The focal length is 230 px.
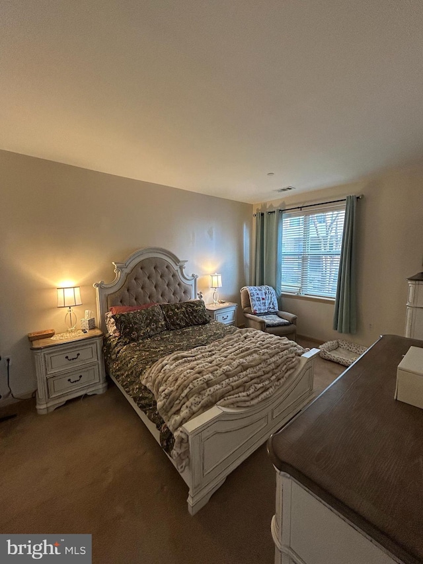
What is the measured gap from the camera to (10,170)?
2285mm

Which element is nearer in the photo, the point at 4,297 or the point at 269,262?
the point at 4,297

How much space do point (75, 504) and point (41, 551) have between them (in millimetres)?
225

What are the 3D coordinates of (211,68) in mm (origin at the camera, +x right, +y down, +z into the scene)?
(2, -1242, 1343)

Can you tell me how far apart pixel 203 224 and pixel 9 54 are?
2845mm

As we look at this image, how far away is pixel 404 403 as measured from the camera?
2.74ft

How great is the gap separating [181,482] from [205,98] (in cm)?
261

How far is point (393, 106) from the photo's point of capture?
1.66 meters

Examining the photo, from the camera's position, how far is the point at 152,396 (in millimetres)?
1667

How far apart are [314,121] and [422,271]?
2387 millimetres

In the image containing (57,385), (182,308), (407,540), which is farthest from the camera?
(182,308)

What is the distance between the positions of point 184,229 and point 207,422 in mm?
2895

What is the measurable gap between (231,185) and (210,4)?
245 cm

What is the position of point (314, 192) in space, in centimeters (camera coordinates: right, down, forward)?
(169, -148, 379)

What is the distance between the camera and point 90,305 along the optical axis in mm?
2861

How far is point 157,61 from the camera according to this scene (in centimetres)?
130

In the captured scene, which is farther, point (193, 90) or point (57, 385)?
point (57, 385)

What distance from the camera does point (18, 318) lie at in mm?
2391

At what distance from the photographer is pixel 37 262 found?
2.48 meters

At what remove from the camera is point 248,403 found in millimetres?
1567

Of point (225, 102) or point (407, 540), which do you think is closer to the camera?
point (407, 540)

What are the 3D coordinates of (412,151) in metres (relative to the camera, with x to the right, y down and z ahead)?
(2.10, -1.36, 2.42)

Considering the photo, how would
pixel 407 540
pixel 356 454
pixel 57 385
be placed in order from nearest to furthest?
pixel 407 540, pixel 356 454, pixel 57 385
